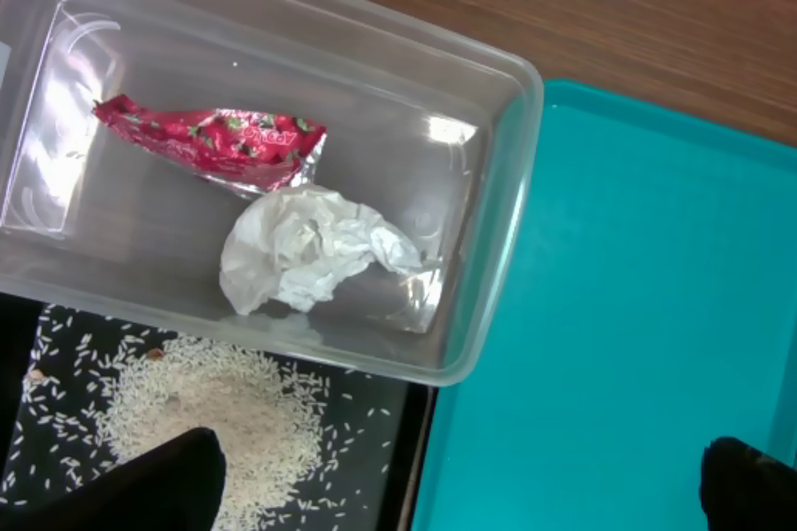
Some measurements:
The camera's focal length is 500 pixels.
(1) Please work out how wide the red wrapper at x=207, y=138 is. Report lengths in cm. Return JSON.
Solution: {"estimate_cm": 4.2}
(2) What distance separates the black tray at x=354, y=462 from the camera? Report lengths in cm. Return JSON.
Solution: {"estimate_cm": 36.5}
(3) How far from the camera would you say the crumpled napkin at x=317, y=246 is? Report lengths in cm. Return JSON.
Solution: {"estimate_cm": 32.8}
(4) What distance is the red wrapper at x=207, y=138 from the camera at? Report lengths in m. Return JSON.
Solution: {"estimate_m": 0.312}
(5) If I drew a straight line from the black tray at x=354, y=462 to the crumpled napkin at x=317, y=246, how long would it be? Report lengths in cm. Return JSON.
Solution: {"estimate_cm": 16.0}
